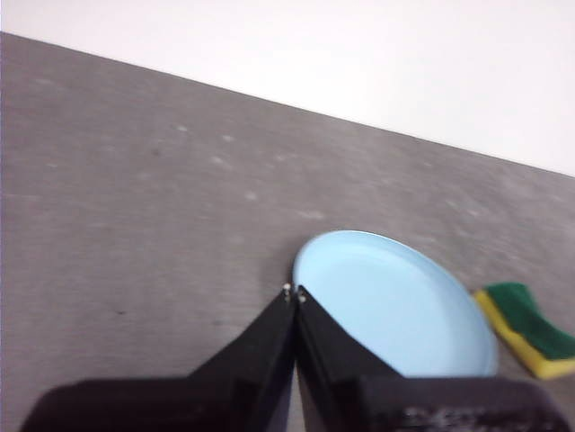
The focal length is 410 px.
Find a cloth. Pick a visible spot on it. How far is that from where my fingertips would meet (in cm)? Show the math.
Where the fingertips would meet: at (297, 314), depth: about 12.3 cm
Cloth: at (529, 327), depth: about 43.0 cm
Ahead = object depth - fingertip depth = 43.0 - 12.3 = 30.7 cm
Right of the fingertips: about 24.5 cm
Down from the fingertips: about 8.6 cm
Distance = sqrt(ahead^2 + right^2 + down^2) = sqrt(30.7^2 + 24.5^2 + 8.6^2) = 40.2 cm
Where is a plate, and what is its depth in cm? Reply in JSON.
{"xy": [393, 310], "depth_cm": 40.9}
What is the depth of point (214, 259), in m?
0.389
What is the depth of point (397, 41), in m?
0.758
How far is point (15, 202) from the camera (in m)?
0.362
